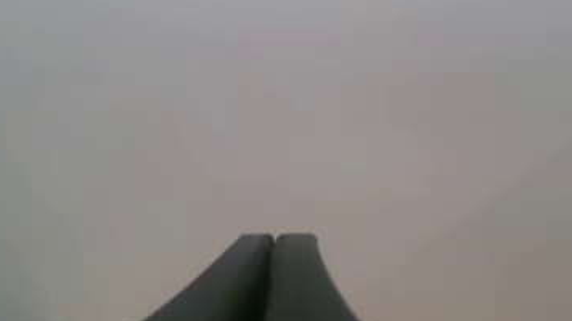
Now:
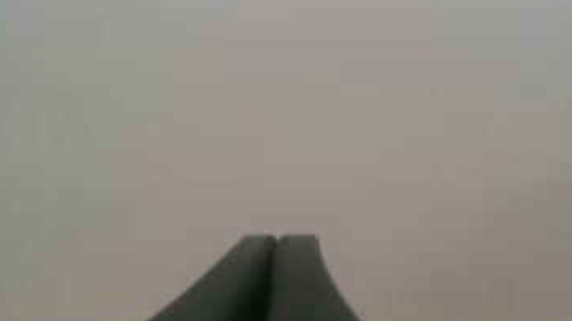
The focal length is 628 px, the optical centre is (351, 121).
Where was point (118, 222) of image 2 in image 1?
[183, 199]
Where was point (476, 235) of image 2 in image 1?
[490, 205]
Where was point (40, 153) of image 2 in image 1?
[113, 146]
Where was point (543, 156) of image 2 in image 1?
[551, 141]
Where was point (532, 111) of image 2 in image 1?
[542, 104]
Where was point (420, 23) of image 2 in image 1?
[441, 30]
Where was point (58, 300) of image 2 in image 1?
[139, 259]
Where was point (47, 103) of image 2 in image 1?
[114, 106]
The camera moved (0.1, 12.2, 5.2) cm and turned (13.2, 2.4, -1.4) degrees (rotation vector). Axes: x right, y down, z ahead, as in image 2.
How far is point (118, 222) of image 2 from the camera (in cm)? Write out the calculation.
In image 1: (183, 199)
Lens distortion: small
Corrected for the turn = (183, 199) rotated by (-13.2, -2.4, 1.4) degrees = (140, 350)
Disparity in y = 350 - 222 = 128 px
Pixels from centre = 350 - 121 = 229 px
Depth = (focal length * move down - pixels from centre * move ahead) / disparity = (628 * 12.2 - 229 * 5.2) / 128 = (7661.6 - 1190.8) / 128 = 6470.8 / 128 = 50.6 cm
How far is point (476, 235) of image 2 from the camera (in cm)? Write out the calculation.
In image 1: (490, 205)
Lens distortion: small
Corrected for the turn = (490, 205) rotated by (-13.2, -2.4, 1.4) degrees = (466, 362)
Disparity in y = 362 - 235 = 127 px
Pixels from centre = 362 - 121 = 241 px
Depth = (focal length * move down - pixels from centre * move ahead) / disparity = (628 * 12.2 - 241 * 5.2) / 127 = (7661.6 - 1253.2) / 127 = 6408.4 / 127 = 50.5 cm
